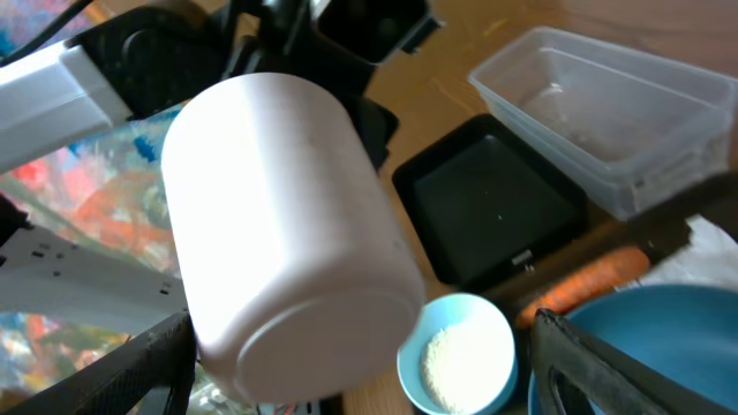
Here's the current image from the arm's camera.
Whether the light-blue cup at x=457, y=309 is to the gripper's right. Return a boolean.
True
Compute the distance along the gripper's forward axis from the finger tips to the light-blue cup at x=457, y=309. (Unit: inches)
Estimated 9.7 in.
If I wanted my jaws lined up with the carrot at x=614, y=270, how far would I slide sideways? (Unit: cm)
Something like 22.8 cm right.
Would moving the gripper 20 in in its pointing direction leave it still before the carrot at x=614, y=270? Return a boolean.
False
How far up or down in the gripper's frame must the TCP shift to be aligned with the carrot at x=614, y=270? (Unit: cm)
Go 12.5 cm down.
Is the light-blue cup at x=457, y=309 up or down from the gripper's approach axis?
The gripper should go down.
